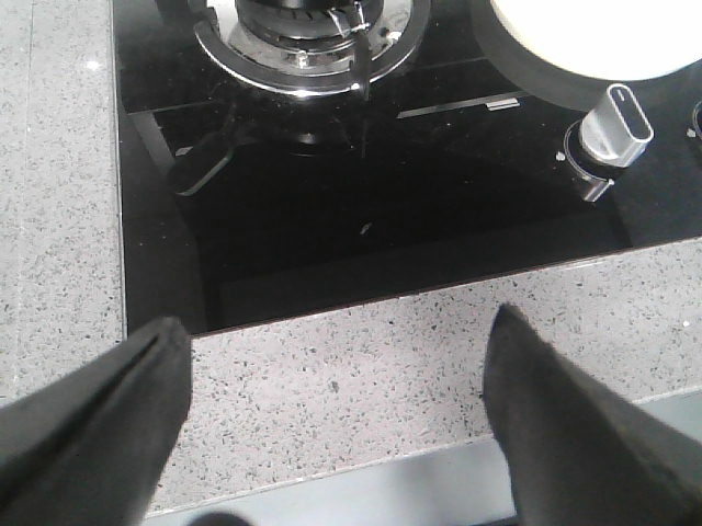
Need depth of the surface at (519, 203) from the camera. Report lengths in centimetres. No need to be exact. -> Somewhere near 35 cm.
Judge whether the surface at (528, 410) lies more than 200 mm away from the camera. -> no
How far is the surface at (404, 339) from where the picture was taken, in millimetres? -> Roughly 309 mm.
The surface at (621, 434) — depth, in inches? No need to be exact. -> Approximately 3 in.
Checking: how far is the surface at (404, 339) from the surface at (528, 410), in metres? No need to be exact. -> Just about 0.21 m.
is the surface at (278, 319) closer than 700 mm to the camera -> yes
